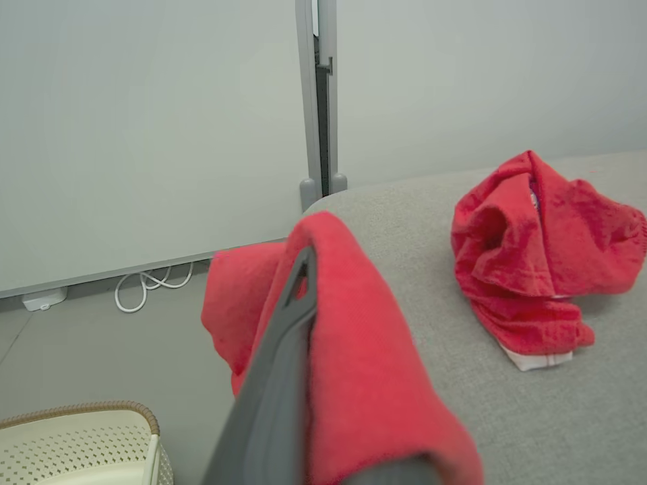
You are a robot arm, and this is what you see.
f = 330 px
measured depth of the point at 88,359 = 0.70 m
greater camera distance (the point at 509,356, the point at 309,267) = The point at 509,356
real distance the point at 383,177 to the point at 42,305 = 0.94 m
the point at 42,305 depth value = 0.83 m
